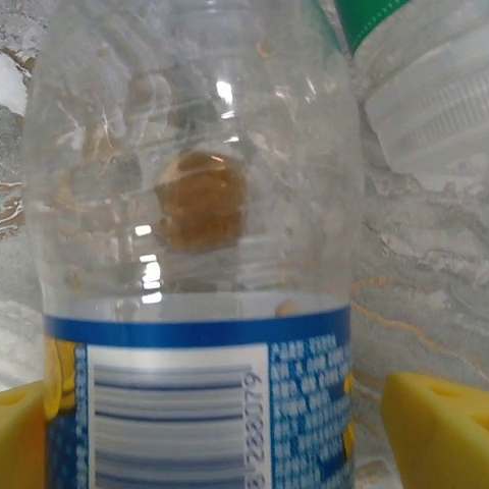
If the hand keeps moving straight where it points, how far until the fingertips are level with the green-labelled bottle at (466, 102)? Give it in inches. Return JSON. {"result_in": 0.3}
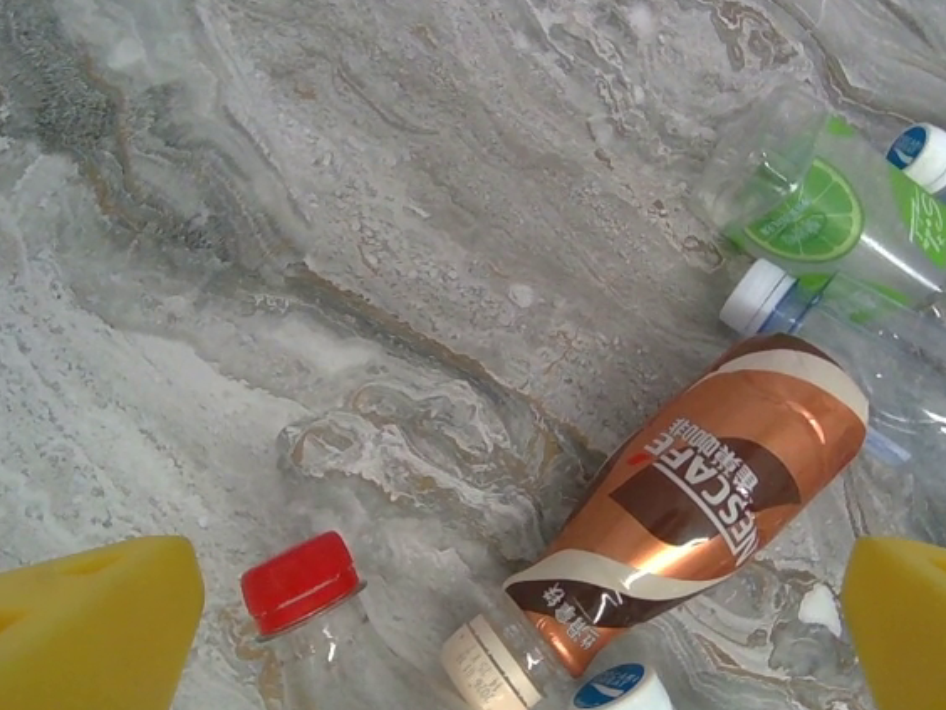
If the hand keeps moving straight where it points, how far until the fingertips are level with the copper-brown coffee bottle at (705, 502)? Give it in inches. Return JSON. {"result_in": 3.7}
